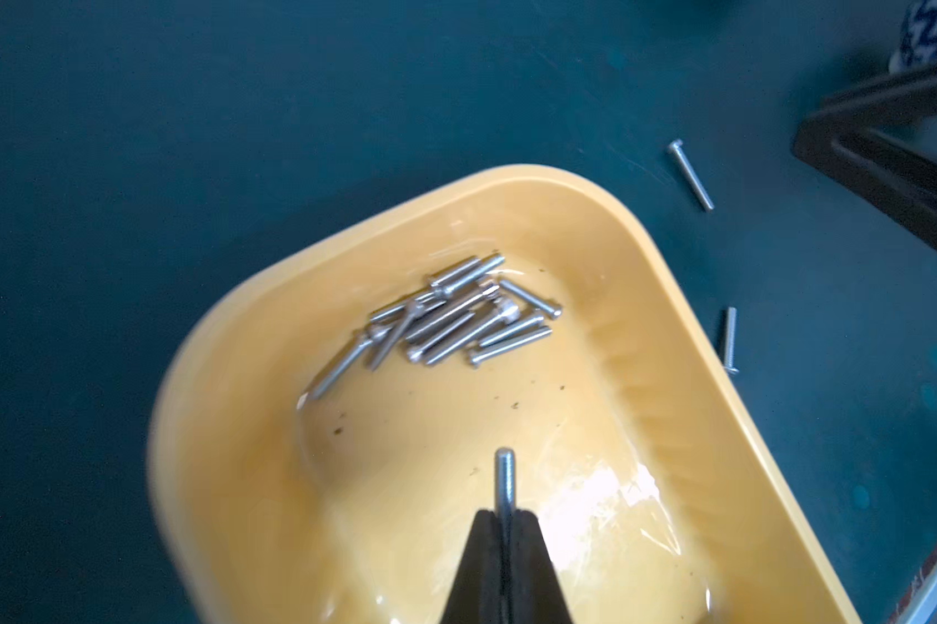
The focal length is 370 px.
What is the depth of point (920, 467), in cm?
22.6
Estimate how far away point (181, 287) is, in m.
0.154
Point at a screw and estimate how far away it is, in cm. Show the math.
Position in the image: (552, 308)
Opposite edges: (499, 284), (560, 314)
Apparent size = √((560 − 499)² + (314 − 284)²) = 68 px
True size ≈ 3.3 cm
Distance = focal length × true size ÷ apparent size = 370 × 3.3 ÷ 68 = 18.0 cm
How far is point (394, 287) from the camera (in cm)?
15.6
